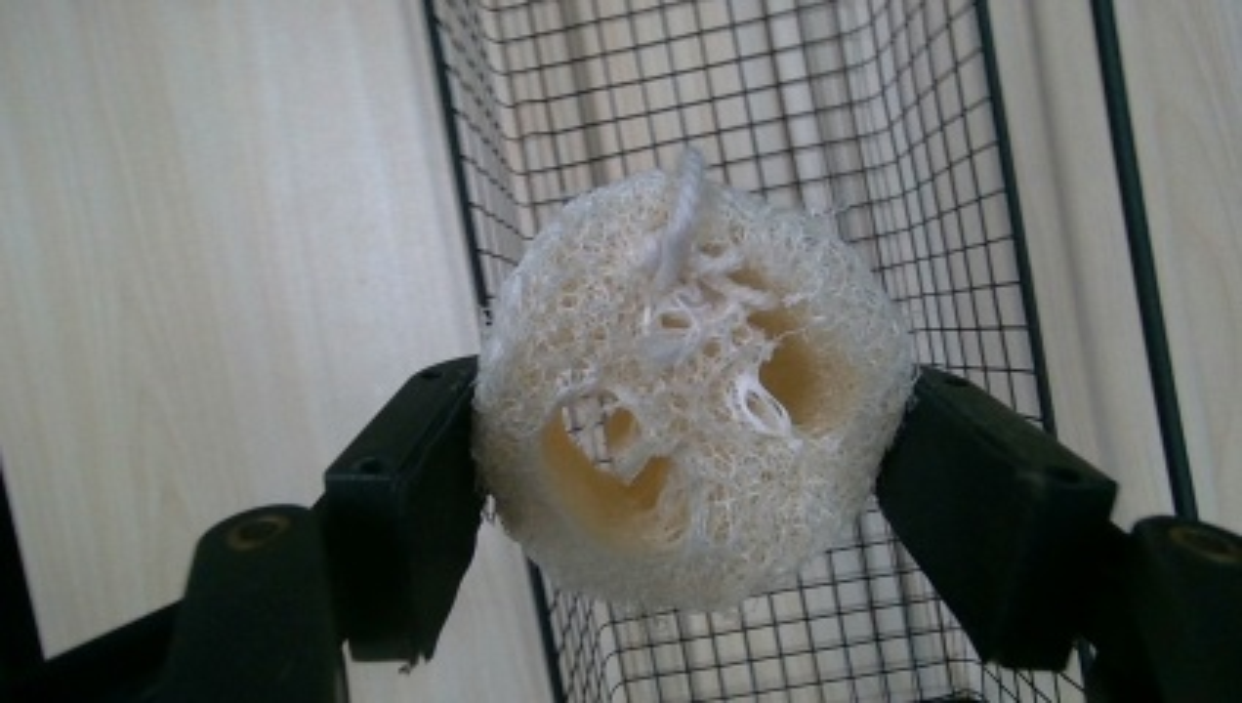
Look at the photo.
**Question:** gripper aperture needed for the pale loofah sponge at 695,361 (cm)?
**Answer:** 5.1 cm.

**Question:** How far from the camera would you say the basket at 830,98 is (cm)?
**Answer:** 24.4 cm.

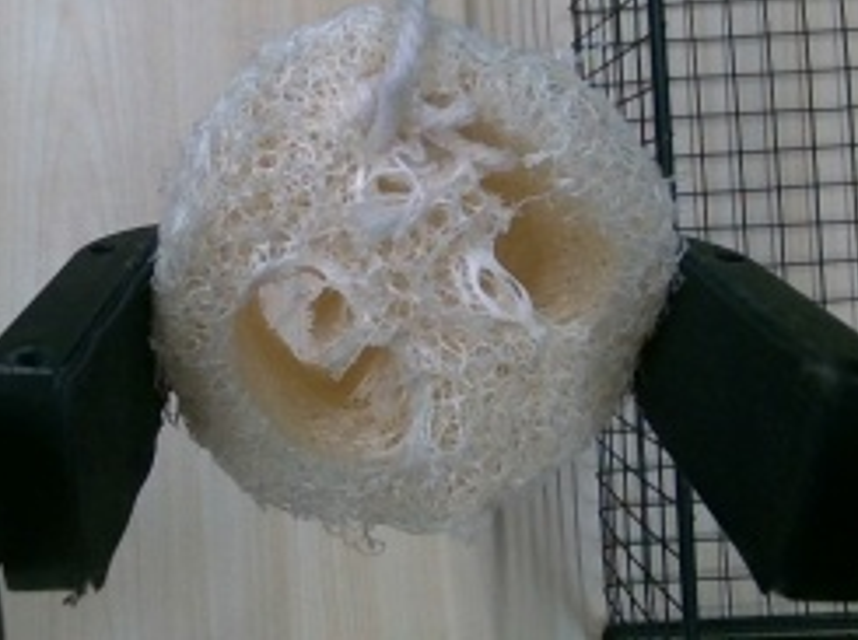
**Question:** How far from the camera would you say the pale loofah sponge at 418,246 is (cm)?
**Answer:** 7.3 cm.

